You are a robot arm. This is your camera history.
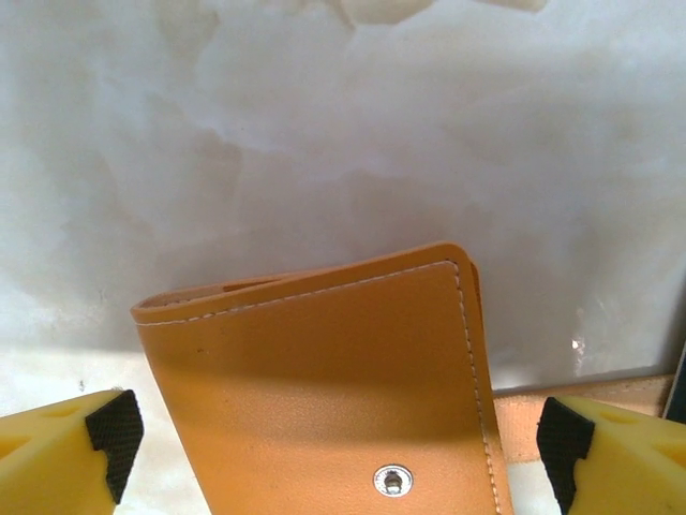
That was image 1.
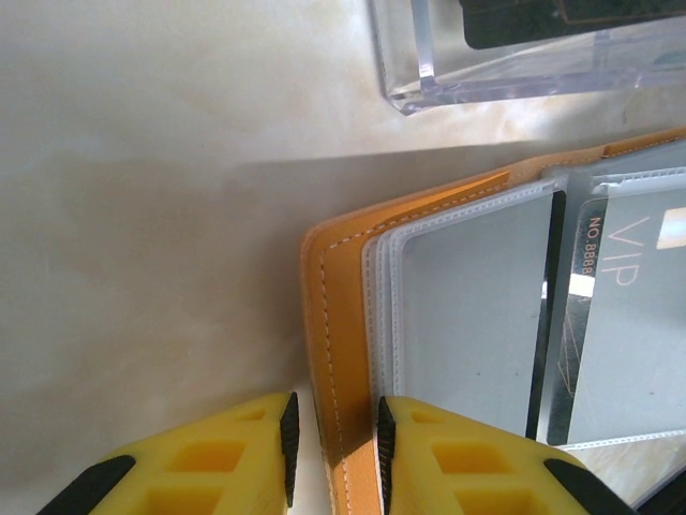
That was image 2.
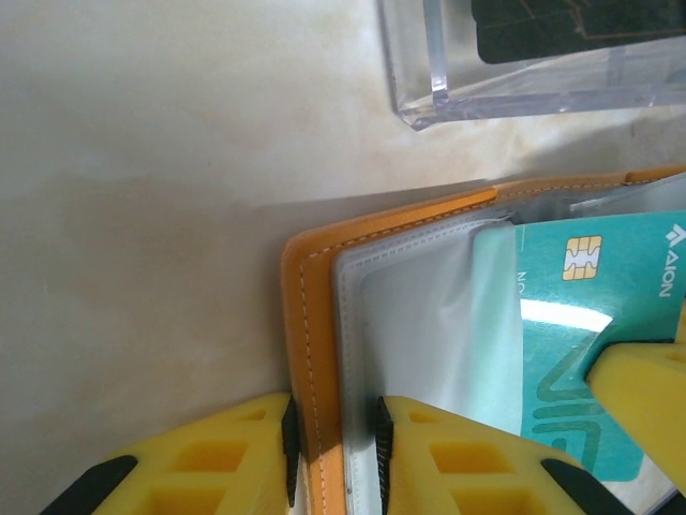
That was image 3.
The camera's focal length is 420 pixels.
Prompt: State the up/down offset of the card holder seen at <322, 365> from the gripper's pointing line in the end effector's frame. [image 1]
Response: Should be 0.015 metres up.

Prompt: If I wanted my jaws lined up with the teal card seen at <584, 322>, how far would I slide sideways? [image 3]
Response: Should be 0.064 metres to the right.

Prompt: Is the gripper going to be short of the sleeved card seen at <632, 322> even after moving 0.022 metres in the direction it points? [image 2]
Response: Yes

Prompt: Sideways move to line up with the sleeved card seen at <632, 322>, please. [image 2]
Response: 0.086 metres to the right.

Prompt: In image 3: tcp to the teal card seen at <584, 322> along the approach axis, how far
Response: Roughly 0.023 metres ahead of the tips.

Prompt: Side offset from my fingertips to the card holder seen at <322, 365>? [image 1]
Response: Close to 0.004 metres to the left.

